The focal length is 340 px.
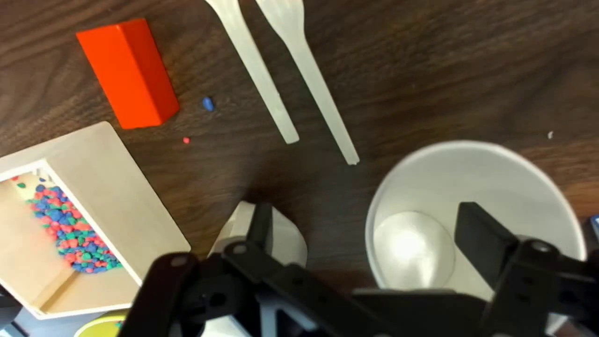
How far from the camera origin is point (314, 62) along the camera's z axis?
208 millimetres

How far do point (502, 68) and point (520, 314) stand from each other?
16.4 cm

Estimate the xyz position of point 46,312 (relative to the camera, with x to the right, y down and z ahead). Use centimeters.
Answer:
(-22.4, 12.4, 30.1)

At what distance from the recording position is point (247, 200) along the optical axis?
0.28 meters

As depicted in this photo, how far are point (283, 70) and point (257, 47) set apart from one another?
0.068ft

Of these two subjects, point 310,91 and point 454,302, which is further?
point 310,91

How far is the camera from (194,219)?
0.982 feet

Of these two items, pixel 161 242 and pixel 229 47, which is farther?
pixel 161 242

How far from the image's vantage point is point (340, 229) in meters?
0.28

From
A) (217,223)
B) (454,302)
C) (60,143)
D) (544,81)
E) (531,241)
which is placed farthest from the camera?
(217,223)

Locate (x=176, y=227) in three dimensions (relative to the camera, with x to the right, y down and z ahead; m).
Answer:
(-0.111, 0.050, 0.305)

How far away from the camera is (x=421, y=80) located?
0.684 feet

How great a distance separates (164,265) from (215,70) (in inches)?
6.02

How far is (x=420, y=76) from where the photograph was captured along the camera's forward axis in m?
0.21

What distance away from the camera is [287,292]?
3.46 inches

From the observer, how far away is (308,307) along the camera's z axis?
83 millimetres

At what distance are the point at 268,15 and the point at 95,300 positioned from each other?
0.27m
